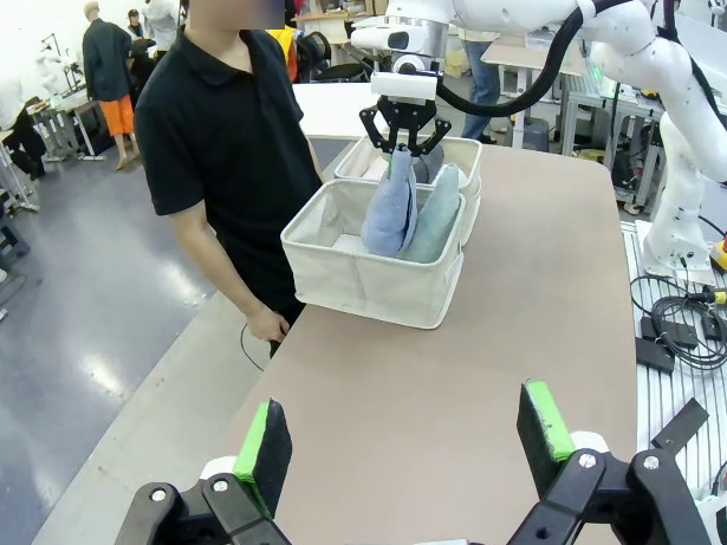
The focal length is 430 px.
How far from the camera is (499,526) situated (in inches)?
18.02

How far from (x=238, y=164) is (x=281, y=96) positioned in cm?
17.2

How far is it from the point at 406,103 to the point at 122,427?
1742 millimetres

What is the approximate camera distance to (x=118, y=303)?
2.165m

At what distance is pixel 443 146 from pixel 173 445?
4.783 feet

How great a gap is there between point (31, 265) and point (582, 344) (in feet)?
11.436

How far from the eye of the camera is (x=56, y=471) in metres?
1.382

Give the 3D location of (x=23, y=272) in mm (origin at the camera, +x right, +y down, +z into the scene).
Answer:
(-2577, -13, 2520)

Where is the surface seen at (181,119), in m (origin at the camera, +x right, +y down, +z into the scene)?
(-0.322, -0.272, 0.682)

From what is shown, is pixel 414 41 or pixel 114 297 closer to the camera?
pixel 414 41

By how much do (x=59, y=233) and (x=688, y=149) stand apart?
3815mm

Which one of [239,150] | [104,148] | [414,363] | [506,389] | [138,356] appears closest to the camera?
[506,389]

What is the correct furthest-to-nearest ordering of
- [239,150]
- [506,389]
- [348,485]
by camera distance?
[239,150] > [506,389] > [348,485]

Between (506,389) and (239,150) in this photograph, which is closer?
(506,389)

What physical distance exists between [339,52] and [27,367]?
3790 millimetres

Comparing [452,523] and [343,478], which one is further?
[343,478]

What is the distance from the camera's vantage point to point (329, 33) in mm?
3744

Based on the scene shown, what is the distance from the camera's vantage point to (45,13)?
343.0 centimetres

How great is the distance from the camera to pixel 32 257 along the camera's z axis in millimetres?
2645

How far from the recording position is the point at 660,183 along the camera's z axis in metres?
2.139

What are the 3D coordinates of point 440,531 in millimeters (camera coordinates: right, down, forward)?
(98, 324, 465)

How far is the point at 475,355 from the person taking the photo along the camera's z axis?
664mm

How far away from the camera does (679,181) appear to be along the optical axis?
2.728 feet
